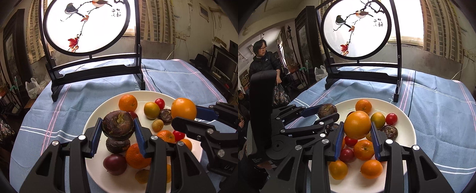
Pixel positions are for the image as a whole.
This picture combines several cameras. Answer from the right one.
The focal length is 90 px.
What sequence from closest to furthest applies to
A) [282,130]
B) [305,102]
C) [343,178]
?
[282,130] → [343,178] → [305,102]

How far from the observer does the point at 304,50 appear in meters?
1.30

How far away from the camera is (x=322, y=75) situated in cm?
114.8

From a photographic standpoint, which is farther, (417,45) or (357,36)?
(417,45)

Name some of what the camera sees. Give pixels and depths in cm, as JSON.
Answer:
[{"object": "brown fruit", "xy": [327, 110], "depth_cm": 16.8}]

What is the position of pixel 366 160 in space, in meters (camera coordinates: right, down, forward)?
(0.017, 0.115, 0.150)

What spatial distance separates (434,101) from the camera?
0.25 meters

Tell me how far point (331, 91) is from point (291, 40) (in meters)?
2.13

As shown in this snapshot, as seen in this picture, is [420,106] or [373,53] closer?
[420,106]

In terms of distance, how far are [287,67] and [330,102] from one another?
10.608 ft

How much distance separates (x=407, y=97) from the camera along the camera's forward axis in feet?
0.97

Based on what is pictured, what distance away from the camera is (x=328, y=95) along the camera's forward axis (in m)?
0.39

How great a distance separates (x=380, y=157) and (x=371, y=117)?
15.4cm

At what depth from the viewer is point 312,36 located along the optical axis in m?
1.08

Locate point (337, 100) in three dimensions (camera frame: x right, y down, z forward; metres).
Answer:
(-0.077, -0.004, 0.352)

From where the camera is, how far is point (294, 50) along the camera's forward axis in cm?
147.5

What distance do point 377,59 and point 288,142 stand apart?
1112 mm

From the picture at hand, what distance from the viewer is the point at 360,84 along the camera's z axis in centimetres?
41.2
